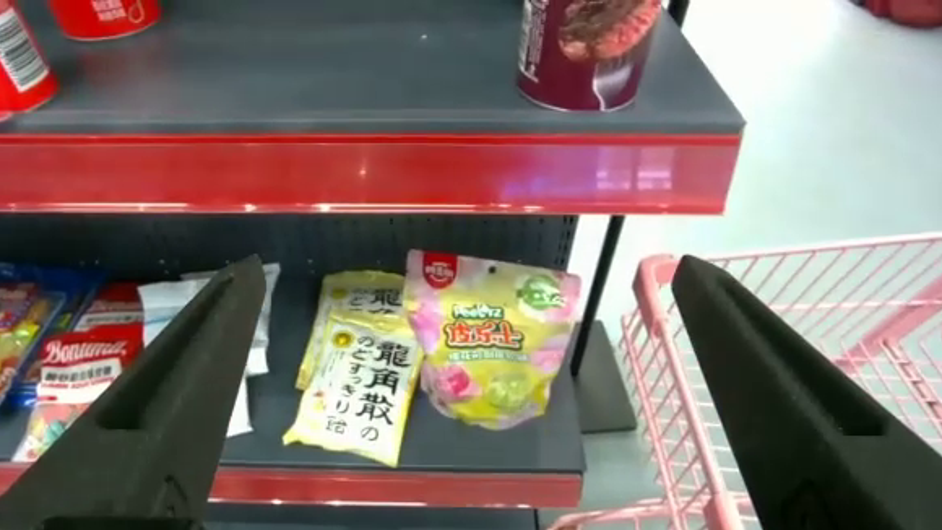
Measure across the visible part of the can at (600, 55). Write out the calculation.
Real size ≈ 6.3 cm
Endpoints: (518, 55), (647, 55)
Size in the image = 647 − 518 = 129 px
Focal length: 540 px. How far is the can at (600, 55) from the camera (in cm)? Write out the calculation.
Depth = focal length × real size / size in the image = 540 × 6.3 / 129 = 26.4 cm
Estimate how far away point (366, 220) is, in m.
0.713
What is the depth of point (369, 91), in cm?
30.1
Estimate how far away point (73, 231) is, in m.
0.741
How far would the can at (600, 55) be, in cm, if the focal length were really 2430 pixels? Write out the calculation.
Depth = focal length × real size / size in the image = 2430 × 6.3 / 129 = 118.7 cm
